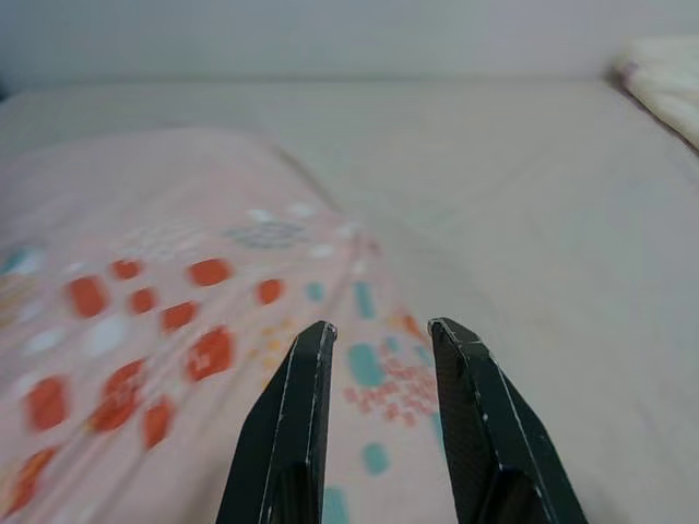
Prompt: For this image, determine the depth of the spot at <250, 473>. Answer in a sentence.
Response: The spot at <250, 473> sits about 2.6 inches away.

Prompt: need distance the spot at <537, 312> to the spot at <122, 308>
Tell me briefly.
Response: Roughly 15.9 inches.

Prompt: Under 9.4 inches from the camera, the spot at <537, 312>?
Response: no

